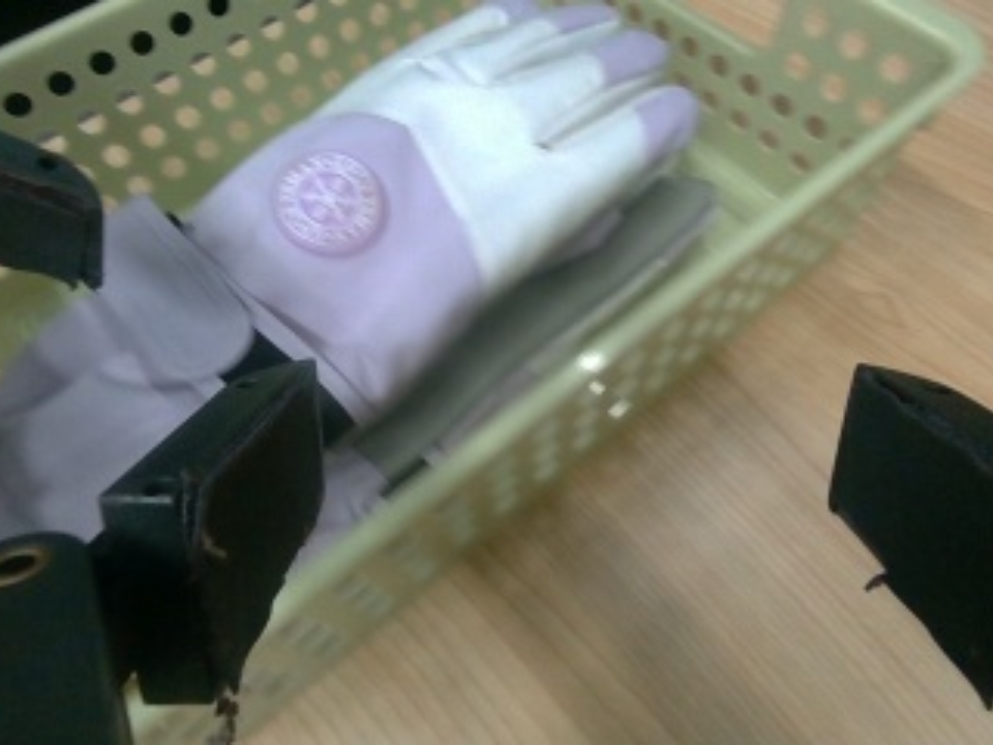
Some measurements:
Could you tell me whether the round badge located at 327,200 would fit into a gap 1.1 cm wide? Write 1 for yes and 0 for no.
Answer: 0
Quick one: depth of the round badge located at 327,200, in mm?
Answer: approx. 183 mm
